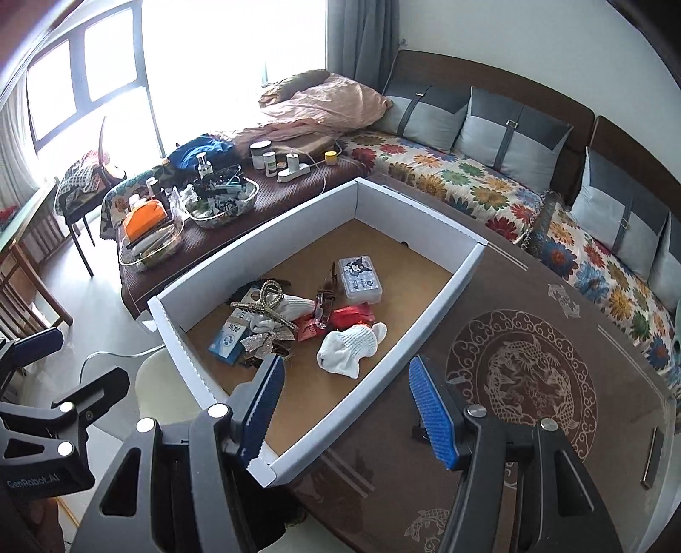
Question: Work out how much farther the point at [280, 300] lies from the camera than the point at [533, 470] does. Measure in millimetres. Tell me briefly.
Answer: 318 mm farther.

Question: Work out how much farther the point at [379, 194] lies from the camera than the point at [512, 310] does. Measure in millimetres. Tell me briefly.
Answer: 72 mm farther.

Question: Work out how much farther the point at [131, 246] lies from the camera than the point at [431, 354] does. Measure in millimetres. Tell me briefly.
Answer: 192 mm farther.

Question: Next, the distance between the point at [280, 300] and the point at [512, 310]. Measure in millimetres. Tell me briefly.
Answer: Roughly 433 mm in a straight line.

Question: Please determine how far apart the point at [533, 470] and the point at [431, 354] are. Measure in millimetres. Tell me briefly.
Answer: Roughly 352 mm in a straight line.

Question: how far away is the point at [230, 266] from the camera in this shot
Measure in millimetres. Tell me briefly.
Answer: I'd estimate 410 mm.

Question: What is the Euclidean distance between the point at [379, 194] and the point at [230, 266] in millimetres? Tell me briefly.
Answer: Just about 327 mm.

